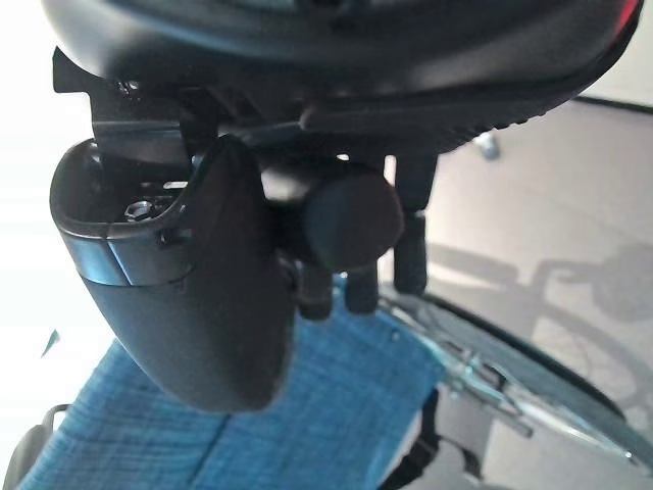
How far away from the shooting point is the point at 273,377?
0.284 ft

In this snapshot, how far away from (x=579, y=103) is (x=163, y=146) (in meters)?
0.755

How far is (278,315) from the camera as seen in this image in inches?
3.41

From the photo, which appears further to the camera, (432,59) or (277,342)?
(277,342)

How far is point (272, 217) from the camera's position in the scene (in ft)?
0.256

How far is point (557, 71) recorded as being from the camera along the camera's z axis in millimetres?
56

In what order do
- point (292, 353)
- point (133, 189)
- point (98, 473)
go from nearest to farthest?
point (133, 189)
point (292, 353)
point (98, 473)

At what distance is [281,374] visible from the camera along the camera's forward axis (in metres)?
0.090

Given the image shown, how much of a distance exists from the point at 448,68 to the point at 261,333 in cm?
7.0

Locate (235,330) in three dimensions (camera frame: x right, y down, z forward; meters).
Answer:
(-0.021, 0.018, 0.072)

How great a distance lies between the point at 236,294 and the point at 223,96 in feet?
0.135

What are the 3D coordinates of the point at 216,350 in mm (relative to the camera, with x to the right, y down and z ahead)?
(-25, 22, 71)

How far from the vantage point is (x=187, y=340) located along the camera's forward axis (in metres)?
0.068

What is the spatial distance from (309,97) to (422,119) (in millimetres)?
23

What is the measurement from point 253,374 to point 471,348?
0.215 meters

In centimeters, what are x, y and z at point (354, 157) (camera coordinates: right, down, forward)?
(0.7, -2.5, 7.9)

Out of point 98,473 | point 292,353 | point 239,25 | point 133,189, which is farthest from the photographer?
point 98,473

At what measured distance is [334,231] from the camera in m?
0.074

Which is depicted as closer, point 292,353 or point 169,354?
point 169,354

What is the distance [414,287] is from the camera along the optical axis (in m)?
0.119

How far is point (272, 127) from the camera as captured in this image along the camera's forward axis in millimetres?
74

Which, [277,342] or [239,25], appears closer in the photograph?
[239,25]

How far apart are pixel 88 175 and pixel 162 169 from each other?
14 mm
